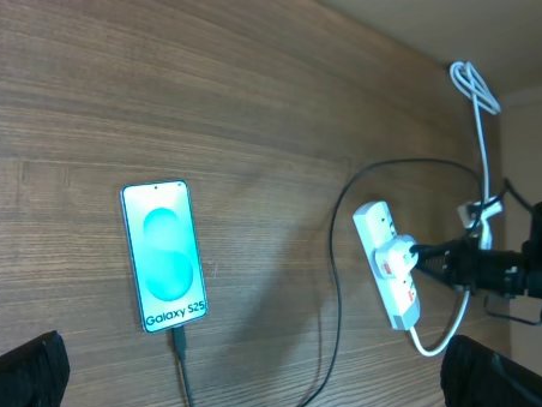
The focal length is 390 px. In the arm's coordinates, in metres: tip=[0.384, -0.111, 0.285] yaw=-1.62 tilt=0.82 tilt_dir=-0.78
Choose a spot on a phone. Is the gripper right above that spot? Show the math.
Phone: pixel (168, 275)
Where the gripper would land: (60, 287)
Gap right in the picture ≈ 0.097 m
Gap up in the picture ≈ 0.010 m
Picture right, in the arm's axes = (cos(yaw), sin(yaw)) = (cos(-1.62), sin(-1.62)) = (-0.049, -0.999)
Picture up, in the arm's axes = (-sin(yaw), cos(yaw)) = (0.999, -0.049)
Move = gap right × picture right + gap up × picture up = 0.097 × (-0.049, -0.999) + 0.010 × (0.999, -0.049) = (0.005, -0.097) m
New position = tip + move = (0.384, -0.111) + (0.005, -0.097) = (0.389, -0.208) m
Length of the move = √(0.005² + (-0.097)²) = 0.097 m
Lined up (within 0.02 m)? 0.097 ≥ 0.02, so no
